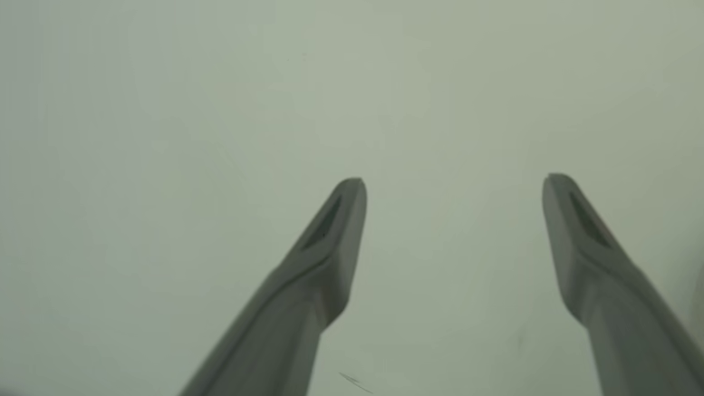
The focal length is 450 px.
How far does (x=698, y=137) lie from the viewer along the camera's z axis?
0.326 m

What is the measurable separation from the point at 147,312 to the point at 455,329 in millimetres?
447

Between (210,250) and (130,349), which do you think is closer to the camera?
(210,250)

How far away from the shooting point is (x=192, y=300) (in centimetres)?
65.9

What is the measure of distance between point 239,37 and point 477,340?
1.368 feet

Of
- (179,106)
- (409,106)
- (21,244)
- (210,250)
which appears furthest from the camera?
(21,244)

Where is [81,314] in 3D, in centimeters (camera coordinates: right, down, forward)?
(-40.7, 17.7, 76.3)

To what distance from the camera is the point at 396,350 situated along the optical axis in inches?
22.83

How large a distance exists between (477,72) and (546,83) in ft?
0.192

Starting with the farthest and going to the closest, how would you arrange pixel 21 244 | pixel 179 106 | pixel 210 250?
pixel 21 244 > pixel 210 250 > pixel 179 106

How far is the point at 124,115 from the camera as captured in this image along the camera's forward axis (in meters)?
0.521

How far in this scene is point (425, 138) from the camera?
0.415 meters

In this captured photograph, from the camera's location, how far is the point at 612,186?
37.3cm

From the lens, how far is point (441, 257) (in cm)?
48.2

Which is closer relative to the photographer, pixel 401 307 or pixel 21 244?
pixel 401 307

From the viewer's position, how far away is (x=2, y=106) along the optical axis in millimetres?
563

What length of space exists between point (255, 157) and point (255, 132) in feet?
0.094

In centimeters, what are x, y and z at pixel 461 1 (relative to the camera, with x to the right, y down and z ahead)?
(8.6, -15.7, 34.0)

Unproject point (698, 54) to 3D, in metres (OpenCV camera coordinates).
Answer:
(0.262, -0.109, 0.296)

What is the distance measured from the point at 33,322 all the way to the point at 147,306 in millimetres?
257

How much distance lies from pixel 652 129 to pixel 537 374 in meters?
0.333

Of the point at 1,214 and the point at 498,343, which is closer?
the point at 498,343

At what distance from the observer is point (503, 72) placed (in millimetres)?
358
